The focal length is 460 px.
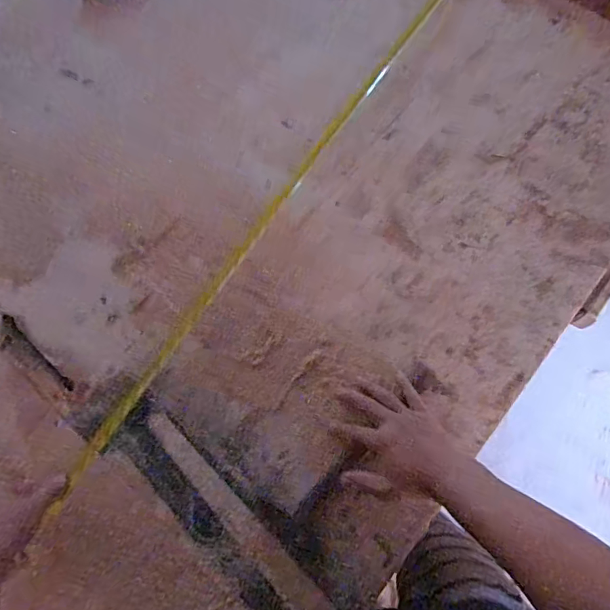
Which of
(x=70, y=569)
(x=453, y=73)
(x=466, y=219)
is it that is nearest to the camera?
(x=70, y=569)

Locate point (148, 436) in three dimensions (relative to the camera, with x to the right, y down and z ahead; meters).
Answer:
(-0.207, 0.176, 0.635)

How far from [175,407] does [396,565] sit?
351 mm

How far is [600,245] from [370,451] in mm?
463

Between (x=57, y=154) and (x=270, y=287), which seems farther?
(x=57, y=154)

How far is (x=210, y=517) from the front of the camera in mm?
597

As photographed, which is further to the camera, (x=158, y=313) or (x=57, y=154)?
(x=57, y=154)

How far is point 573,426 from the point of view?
4.127 feet

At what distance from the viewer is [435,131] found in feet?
2.454

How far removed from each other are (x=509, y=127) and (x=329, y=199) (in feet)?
1.047

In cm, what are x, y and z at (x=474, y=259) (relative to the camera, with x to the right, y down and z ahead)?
(25.5, -6.9, 67.1)

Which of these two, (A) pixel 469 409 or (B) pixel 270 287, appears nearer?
(A) pixel 469 409

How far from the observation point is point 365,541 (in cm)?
56.2

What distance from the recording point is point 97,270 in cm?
72.8

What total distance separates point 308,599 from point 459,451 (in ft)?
0.838

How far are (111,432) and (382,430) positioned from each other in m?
0.355

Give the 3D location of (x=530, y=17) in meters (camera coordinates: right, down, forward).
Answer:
(0.400, -0.508, 0.782)

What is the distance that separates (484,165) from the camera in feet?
2.346

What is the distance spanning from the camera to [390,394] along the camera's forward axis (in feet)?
1.964

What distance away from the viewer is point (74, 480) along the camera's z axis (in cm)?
60.1

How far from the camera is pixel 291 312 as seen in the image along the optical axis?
0.670 meters

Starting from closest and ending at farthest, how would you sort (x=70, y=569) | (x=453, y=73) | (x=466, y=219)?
(x=70, y=569)
(x=466, y=219)
(x=453, y=73)

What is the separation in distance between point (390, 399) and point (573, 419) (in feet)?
3.151
